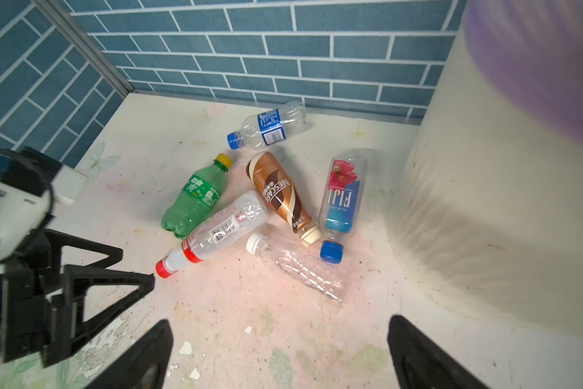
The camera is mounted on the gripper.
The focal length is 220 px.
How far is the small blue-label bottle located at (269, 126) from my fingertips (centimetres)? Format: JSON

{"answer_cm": 36.3}

